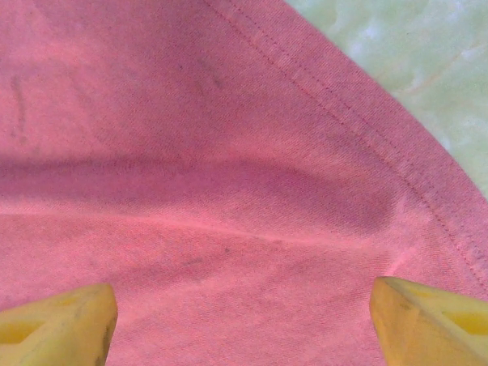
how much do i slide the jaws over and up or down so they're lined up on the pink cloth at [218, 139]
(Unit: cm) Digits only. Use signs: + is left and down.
0.9, -2.9

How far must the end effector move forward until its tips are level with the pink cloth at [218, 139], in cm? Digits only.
5.7

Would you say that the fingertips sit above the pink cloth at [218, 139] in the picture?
no

